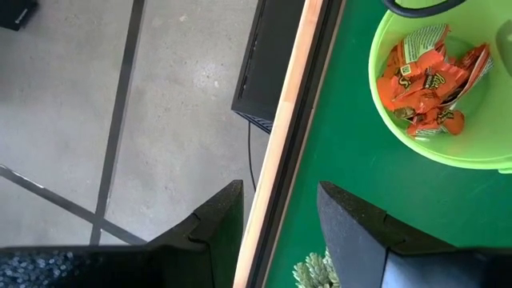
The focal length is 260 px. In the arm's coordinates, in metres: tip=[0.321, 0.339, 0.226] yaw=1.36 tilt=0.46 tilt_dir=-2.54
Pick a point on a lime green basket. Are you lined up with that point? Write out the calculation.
Lime green basket: at (478, 20)
Going straight down, the gripper lands at: (330, 155)
Gap right in the picture ≈ 0.134 m
Gap up in the picture ≈ 0.128 m
Picture right, in the arm's axes = (cos(yaw), sin(yaw)) = (cos(1.36), sin(1.36)) = (0.209, 0.978)
Picture up, in the arm's axes = (-sin(yaw), cos(yaw)) = (-0.978, 0.209)
Move = gap right × picture right + gap up × picture up = 0.134 × (0.209, 0.978) + 0.128 × (-0.978, 0.209) = (-0.097, 0.158) m
New position = tip + move = (0.321, 0.339) + (-0.097, 0.158) = (0.224, 0.497) m
Distance to move = √((-0.097)² + 0.158²) = 0.185 m
Lined up (within 0.02 m)? 0.185 ≥ 0.02, so no
